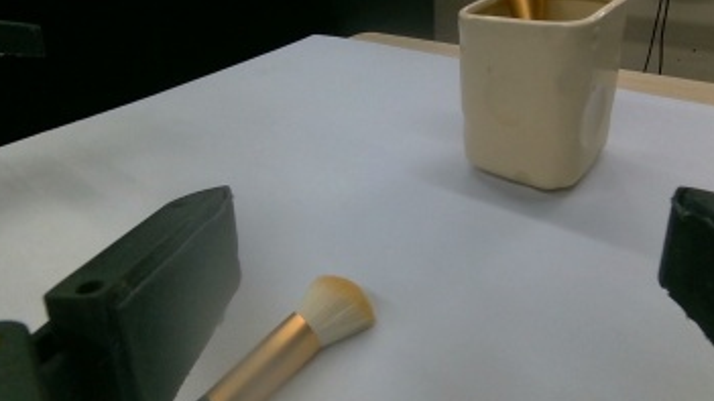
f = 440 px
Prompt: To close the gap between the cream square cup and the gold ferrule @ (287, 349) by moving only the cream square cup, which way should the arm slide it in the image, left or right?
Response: left

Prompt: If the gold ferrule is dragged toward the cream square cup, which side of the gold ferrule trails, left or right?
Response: left

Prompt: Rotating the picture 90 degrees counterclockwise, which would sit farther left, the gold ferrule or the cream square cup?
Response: the cream square cup

